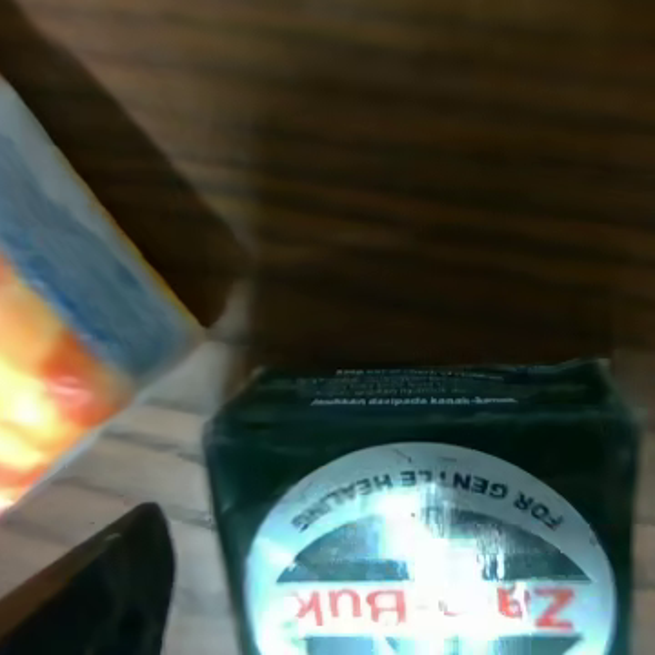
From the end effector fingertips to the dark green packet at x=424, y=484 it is 24 millimetres.
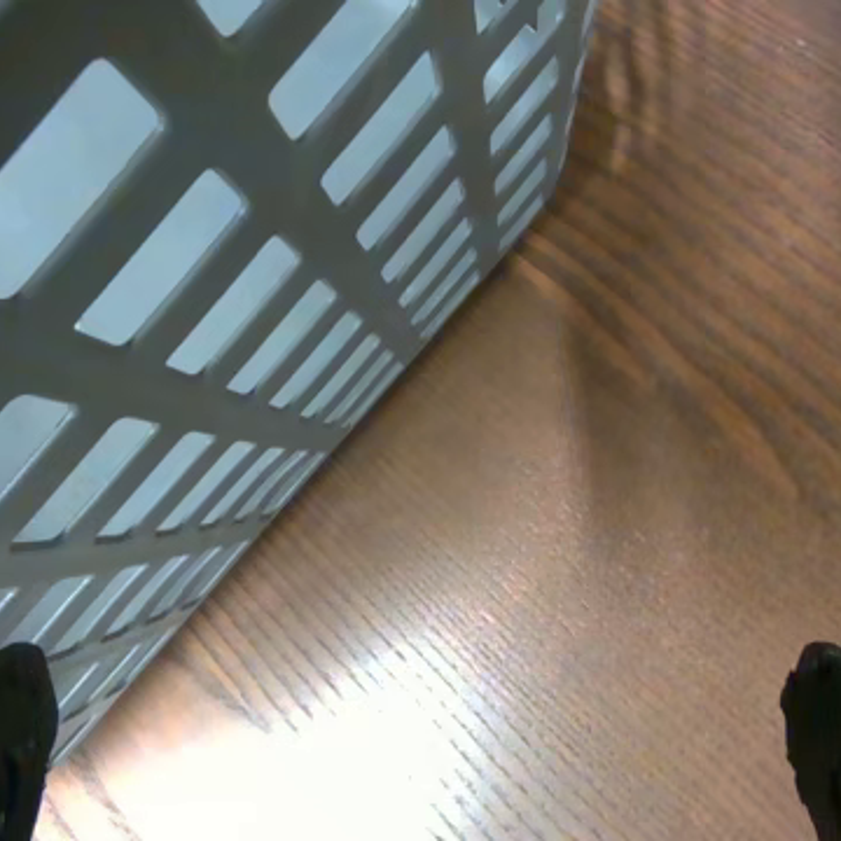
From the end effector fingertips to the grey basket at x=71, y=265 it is 63 millimetres.
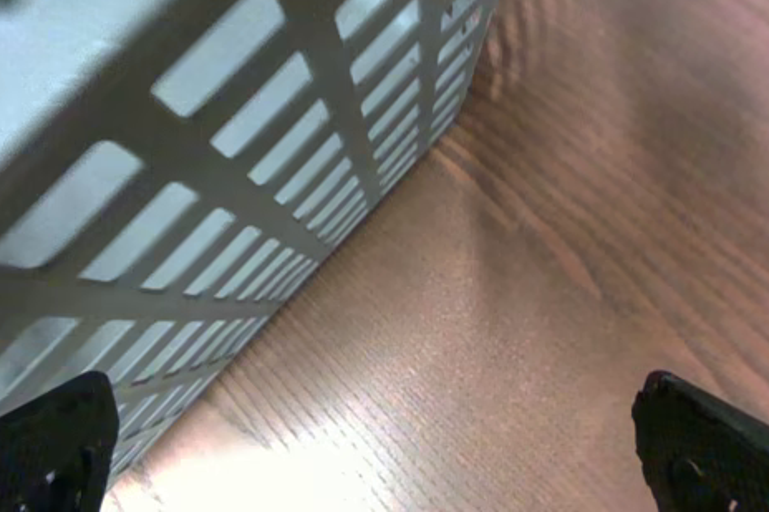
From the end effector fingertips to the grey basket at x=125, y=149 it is 59 millimetres.
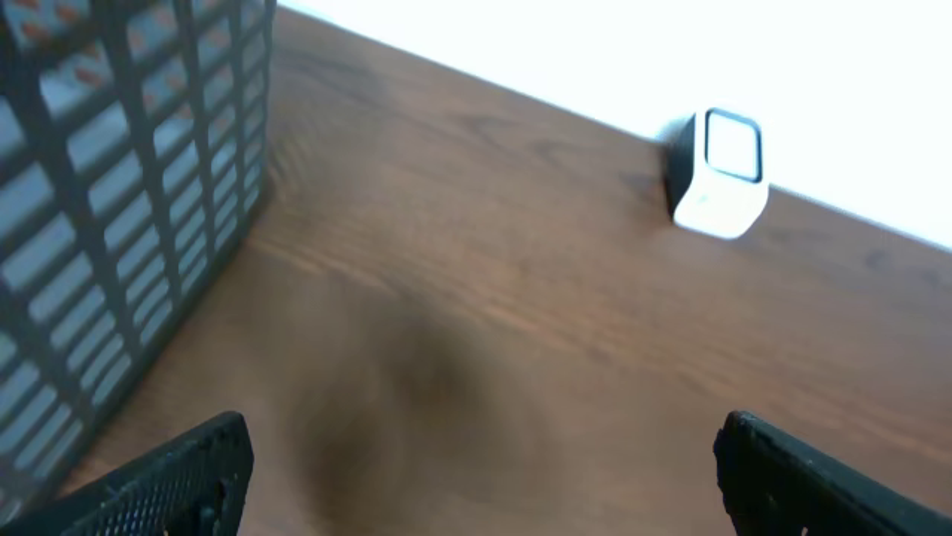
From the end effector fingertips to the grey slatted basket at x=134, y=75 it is 174 millimetres.
